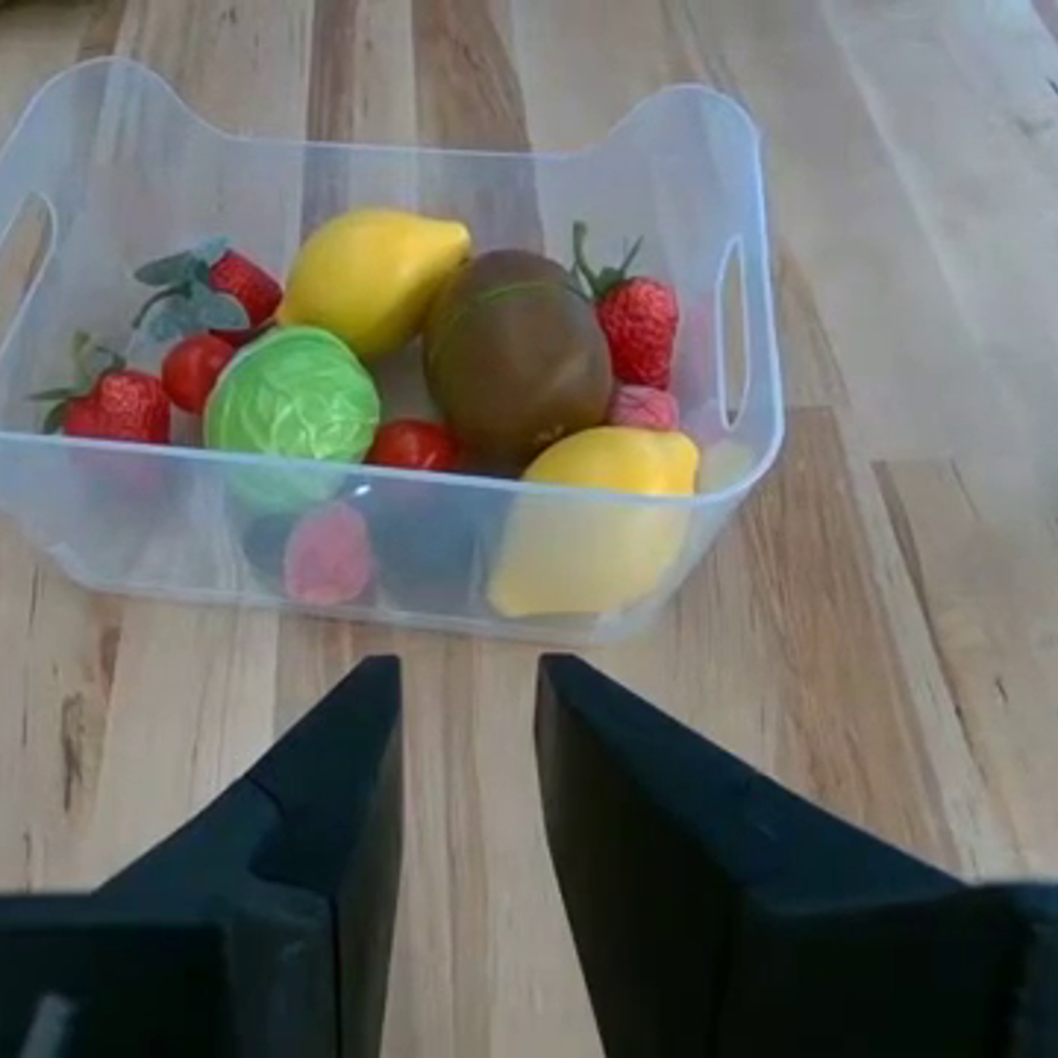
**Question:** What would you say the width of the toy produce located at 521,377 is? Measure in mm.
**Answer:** 49 mm

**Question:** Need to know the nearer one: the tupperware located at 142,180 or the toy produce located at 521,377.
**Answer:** The toy produce

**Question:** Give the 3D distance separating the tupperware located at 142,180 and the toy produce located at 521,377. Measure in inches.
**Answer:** 6.0 in

